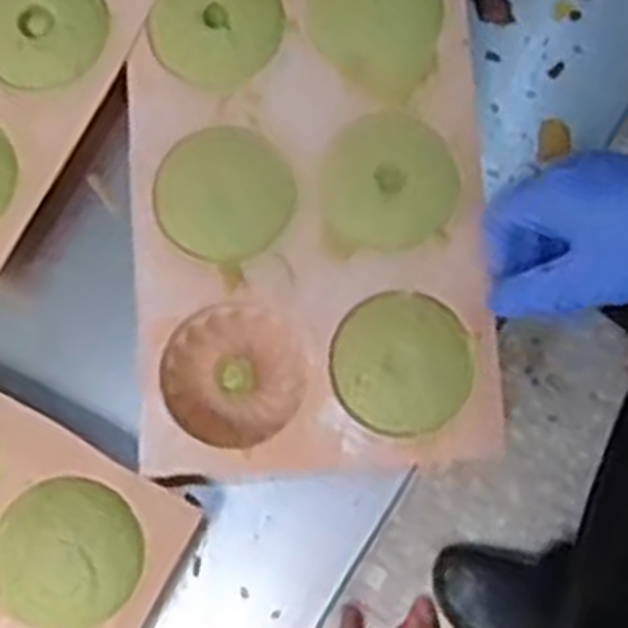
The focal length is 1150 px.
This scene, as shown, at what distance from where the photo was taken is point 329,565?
0.581 meters

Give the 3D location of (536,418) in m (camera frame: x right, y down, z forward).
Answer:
(0.254, 0.119, 1.308)

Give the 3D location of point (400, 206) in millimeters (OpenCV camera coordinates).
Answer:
(43, -53, 566)

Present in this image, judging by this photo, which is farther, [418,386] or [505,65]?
[505,65]

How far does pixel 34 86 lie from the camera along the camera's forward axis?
1.932 feet

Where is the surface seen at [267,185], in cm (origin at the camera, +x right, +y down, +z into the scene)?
(-2.3, -6.4, 57.3)

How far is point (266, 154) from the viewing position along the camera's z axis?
57.5cm

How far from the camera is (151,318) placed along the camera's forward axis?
0.567m

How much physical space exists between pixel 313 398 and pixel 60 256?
0.525 ft

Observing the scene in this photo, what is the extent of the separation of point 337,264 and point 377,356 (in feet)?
0.171

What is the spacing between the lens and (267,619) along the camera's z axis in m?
0.575

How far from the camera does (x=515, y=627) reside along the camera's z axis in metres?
1.241

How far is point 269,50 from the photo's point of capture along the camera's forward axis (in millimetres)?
579

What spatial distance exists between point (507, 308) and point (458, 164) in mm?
93

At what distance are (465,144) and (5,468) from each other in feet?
0.897

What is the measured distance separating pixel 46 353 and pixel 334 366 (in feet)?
0.506

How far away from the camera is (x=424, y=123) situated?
1.879ft

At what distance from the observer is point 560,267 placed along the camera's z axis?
19.45 inches

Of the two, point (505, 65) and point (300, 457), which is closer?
point (300, 457)

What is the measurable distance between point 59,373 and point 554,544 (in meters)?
0.826
